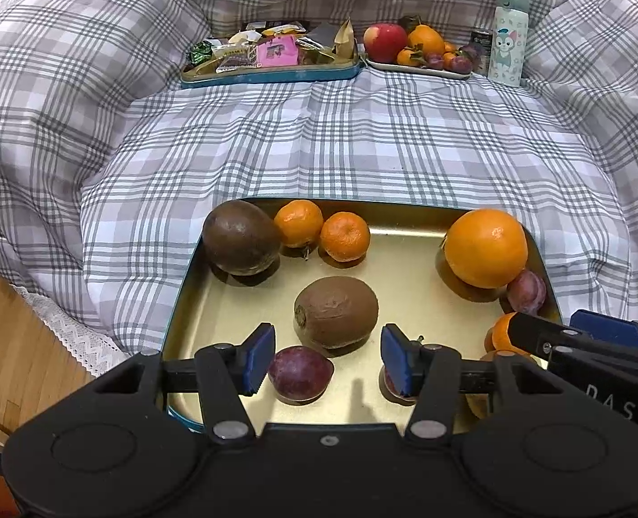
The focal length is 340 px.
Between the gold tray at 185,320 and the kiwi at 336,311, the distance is 0.121 meters.
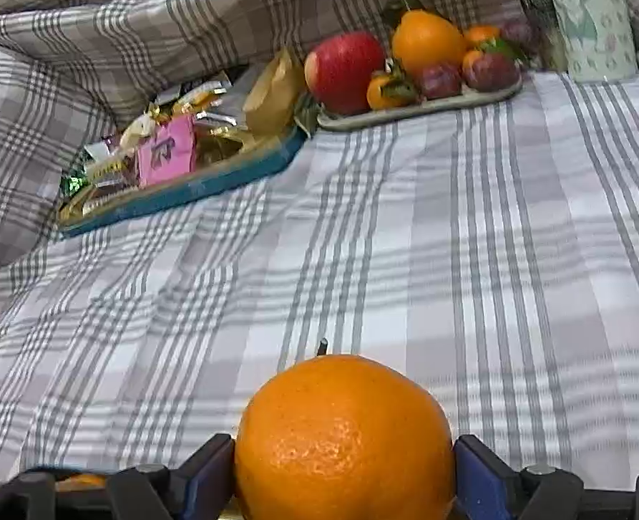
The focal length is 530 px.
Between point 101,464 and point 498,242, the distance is 0.271 meters.
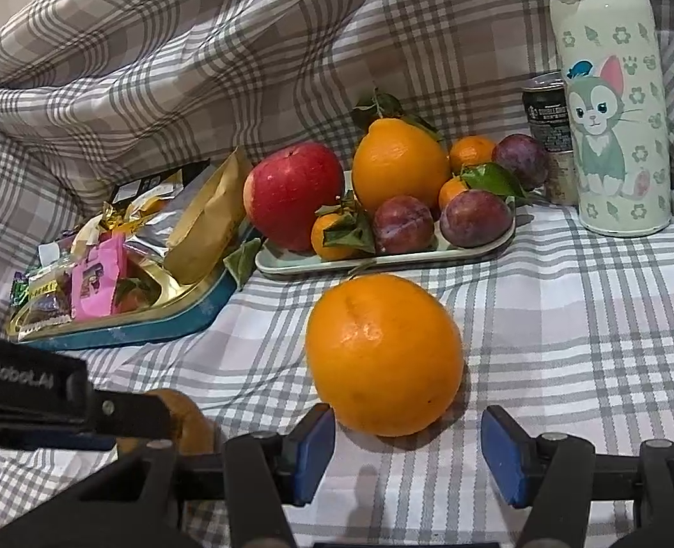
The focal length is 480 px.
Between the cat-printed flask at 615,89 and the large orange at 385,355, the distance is 0.194 meters.
